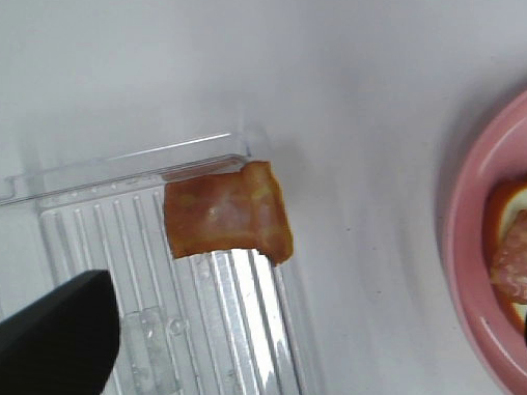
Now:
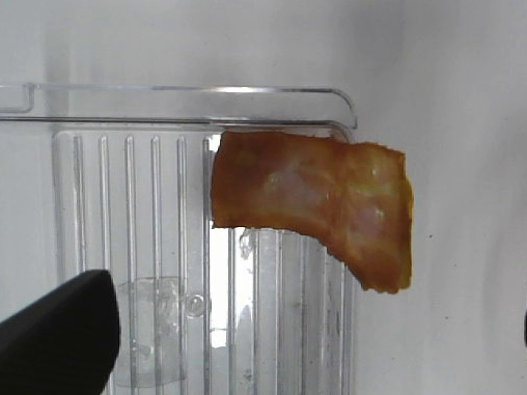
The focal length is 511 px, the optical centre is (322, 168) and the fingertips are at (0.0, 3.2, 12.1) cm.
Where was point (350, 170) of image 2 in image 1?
[249, 185]
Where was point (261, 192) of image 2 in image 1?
[206, 223]
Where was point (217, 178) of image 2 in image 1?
[168, 220]
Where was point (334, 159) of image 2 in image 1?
[243, 182]
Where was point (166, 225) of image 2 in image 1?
[139, 266]
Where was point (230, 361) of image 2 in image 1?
[214, 365]
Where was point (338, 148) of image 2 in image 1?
[241, 173]
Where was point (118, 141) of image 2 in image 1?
[89, 210]
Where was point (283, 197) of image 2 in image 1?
[224, 224]
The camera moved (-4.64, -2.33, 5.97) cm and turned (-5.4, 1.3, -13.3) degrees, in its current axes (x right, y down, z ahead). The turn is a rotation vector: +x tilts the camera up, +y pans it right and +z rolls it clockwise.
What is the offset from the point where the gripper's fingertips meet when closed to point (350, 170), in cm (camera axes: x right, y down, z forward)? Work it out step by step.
In image 1: (249, 185)
Lens distortion: small
Corrected for the turn = (249, 185) rotated by (5.4, -1.3, 13.3) degrees = (241, 118)
Shift in x = 241 - 350 = -109 px
Pixels from centre = 241 - 322 = -81 px
Depth = (focal length × move right - pixels from centre × move ahead) / shift = (511 × (-4.64) - (-81) × 5.97) / (-109) = (-2371.04 - (-483.57)) / (-109) = -1887.47 / (-109) = 17.3 cm
Right of the camera = (x - centre x) × depth / focal length = (350 - 322) × 17.3 / 511 = 0.9 cm
Down from the camera = (y - centre y) × depth / focal length = (170 - 168) × 17.3 / 511 = 0.1 cm
Offset = (right, down, depth) - fingertips = (0.9, 0.1, 17.3) - (0.0, 3.2, 12.1) = (0.9, -3.1, 5.2) cm
Between the fingers? no
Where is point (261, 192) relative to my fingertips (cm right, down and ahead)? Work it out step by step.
In image 1: (206, 223)
Lens distortion: small
Corrected for the turn = (206, 223) rotated by (5.4, -1.3, 13.3) degrees = (190, 146)
Shift in x = 190 - 261 = -71 px
Pixels from centre = 190 - 322 = -132 px
Depth = (focal length × move right - pixels from centre × move ahead) / shift = (511 × (-4.64) - (-132) × 5.97) / (-71) = (-2371.04 - (-788.04)) / (-71) = -1583 / (-71) = 22.3 cm
Right of the camera = (x - centre x) × depth / focal length = (261 - 322) × 22.3 / 511 = -2.7 cm
Down from the camera = (y - centre y) × depth / focal length = (192 - 168) × 22.3 / 511 = 1.0 cm
Offset = (right, down, depth) - fingertips = (-2.7, 1.0, 22.3) - (0.0, 3.2, 12.1) = (-2.7, -2.2, 10.2) cm
Between the fingers? no
